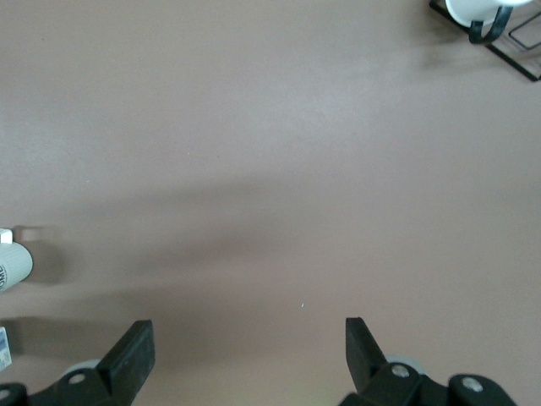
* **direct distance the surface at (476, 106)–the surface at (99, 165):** 25 inches.
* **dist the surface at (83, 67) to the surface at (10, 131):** 7 inches.
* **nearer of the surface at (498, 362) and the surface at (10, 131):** The surface at (10, 131).
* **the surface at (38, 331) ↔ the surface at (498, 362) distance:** 35 inches.
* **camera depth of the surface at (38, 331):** 24 inches.
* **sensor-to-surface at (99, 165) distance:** 22 inches.
